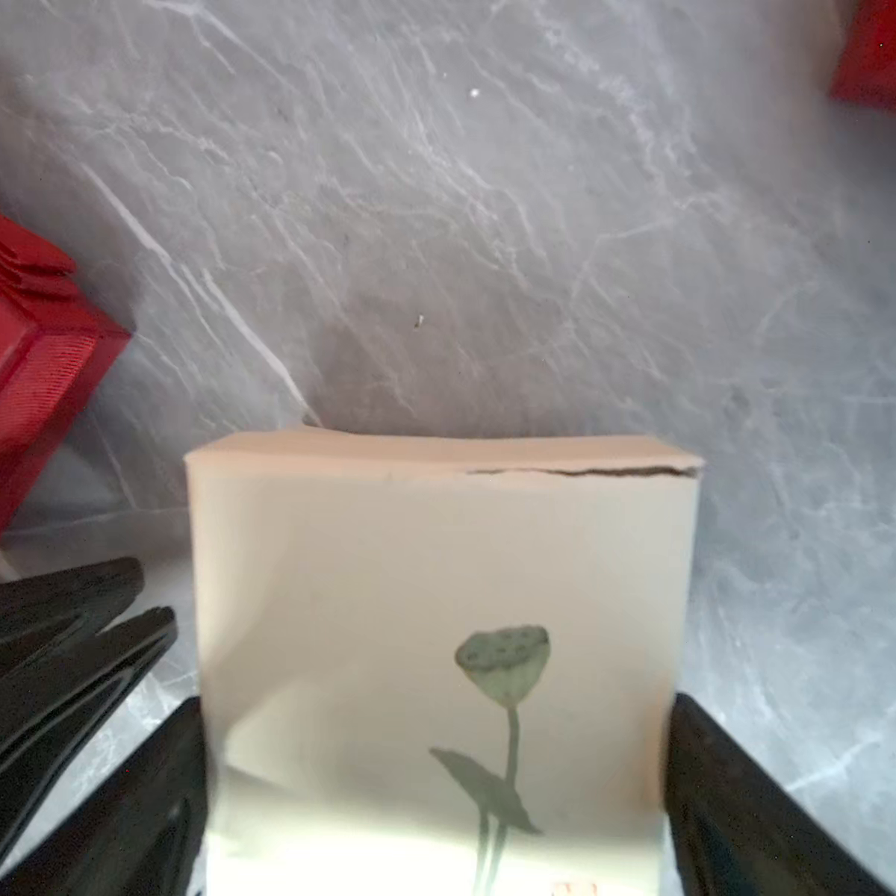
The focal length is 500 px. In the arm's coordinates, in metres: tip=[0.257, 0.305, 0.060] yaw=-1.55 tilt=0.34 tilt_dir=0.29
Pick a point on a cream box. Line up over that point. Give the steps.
Cream box: pixel (435, 588)
Where the gripper would land: (441, 723)
Error right in the picture ≈ 0.000 m
Error up in the picture ≈ 0.027 m
Picture right, in the arm's axes = (cos(yaw), sin(yaw)) = (cos(-1.55), sin(-1.55)) = (0.021, -1.000)
Picture up, in the arm's axes = (-sin(yaw), cos(yaw)) = (1.000, 0.021)
Move = error right × picture right + error up × picture up = 0.000 × (0.021, -1.000) + 0.027 × (1.000, 0.021) = (0.027, 0.001) m
New position = tip + move = (0.257, 0.305) + (0.027, 0.001) = (0.284, 0.306) m
Length of the move = √(0.027² + 0.001²) = 0.027 m
Lined up already (within 0.02 m)? 0.027 ≥ 0.02, so no
